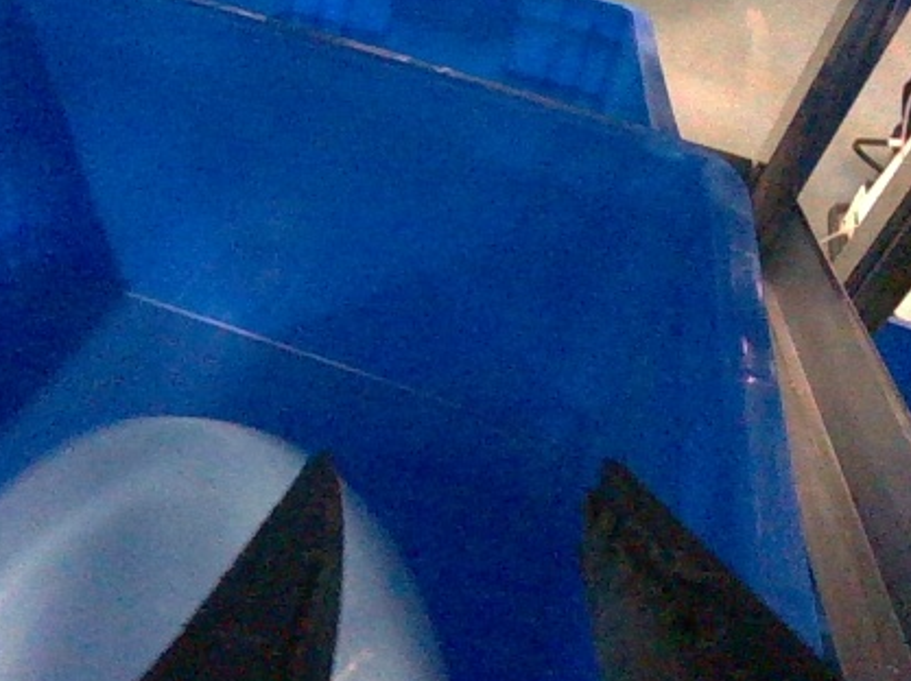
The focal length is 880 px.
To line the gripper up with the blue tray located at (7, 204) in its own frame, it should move 19.2cm to the left and 10.8cm down.
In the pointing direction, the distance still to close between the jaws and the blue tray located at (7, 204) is 30.3cm.
